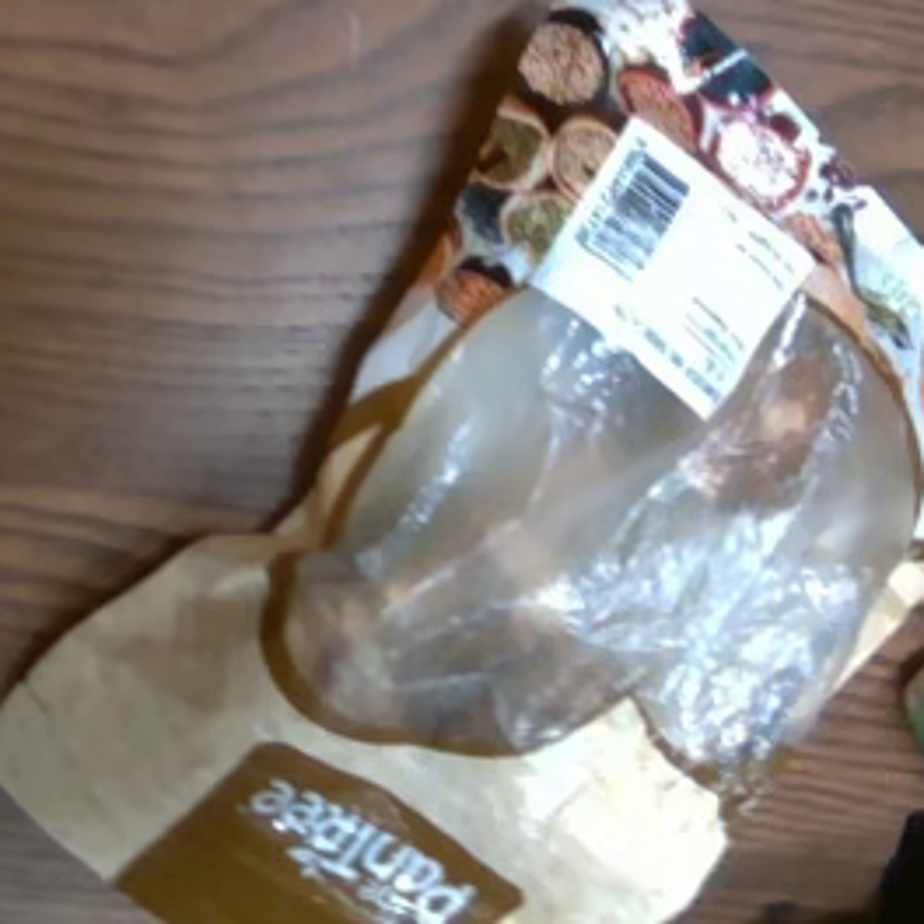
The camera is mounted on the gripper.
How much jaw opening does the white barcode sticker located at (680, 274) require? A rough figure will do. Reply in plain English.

Close to 46 mm.

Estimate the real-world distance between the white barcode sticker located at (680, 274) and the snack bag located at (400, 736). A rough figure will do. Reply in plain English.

That's roughly 105 mm.

